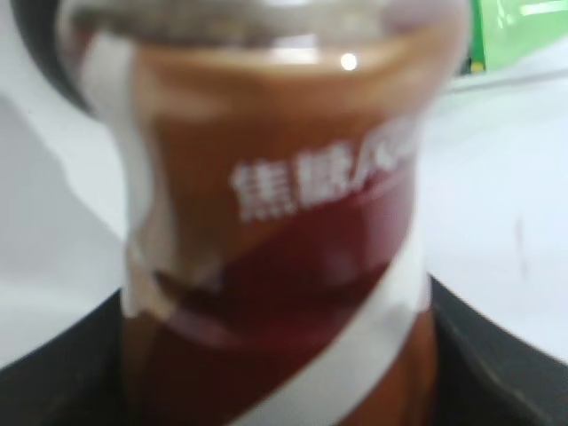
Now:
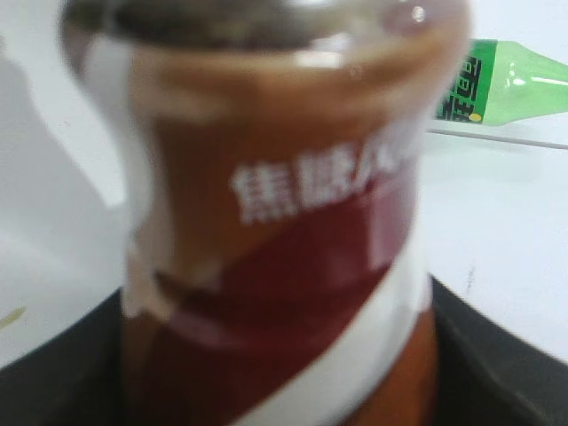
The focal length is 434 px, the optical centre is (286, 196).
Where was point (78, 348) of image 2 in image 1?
on the gripper
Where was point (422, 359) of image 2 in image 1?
on the gripper
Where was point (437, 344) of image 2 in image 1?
on the gripper
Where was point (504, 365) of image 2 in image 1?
on the gripper
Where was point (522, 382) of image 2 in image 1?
on the gripper
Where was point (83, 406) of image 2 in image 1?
on the gripper
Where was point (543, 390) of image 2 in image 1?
on the gripper
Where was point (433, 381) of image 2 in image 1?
on the gripper
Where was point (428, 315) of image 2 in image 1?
on the gripper
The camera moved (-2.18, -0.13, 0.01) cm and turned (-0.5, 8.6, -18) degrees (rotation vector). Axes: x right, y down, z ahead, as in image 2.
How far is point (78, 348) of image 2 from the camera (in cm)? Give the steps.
Match in image 1: it moves with the camera, so can't triangulate
Depth ~ 7.7 cm
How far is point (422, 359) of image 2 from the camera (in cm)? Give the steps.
Match in image 1: it moves with the camera, so can't triangulate
Depth ~ 9.1 cm
